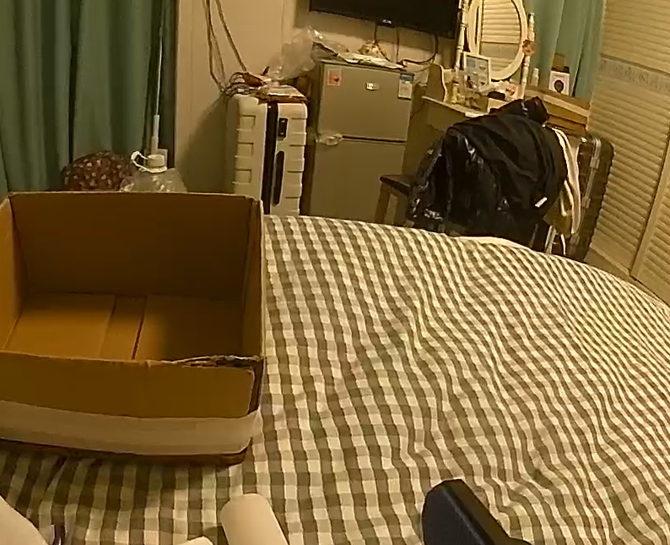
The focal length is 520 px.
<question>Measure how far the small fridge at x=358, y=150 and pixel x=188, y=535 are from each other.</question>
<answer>The actual distance between the small fridge at x=358, y=150 and pixel x=188, y=535 is close to 1957 mm.</answer>
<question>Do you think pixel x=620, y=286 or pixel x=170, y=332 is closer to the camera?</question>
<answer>Comparing pixel x=620, y=286 and pixel x=170, y=332, the smaller distance from the camera belongs to pixel x=170, y=332.</answer>
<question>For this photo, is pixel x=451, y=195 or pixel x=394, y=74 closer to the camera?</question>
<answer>Measured from the camera, the closer of pixel x=451, y=195 and pixel x=394, y=74 is pixel x=451, y=195.</answer>
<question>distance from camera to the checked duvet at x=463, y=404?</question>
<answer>In camera coordinates, the checked duvet at x=463, y=404 has a depth of 438 mm.</answer>
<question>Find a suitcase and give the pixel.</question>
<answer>x=265, y=146</answer>
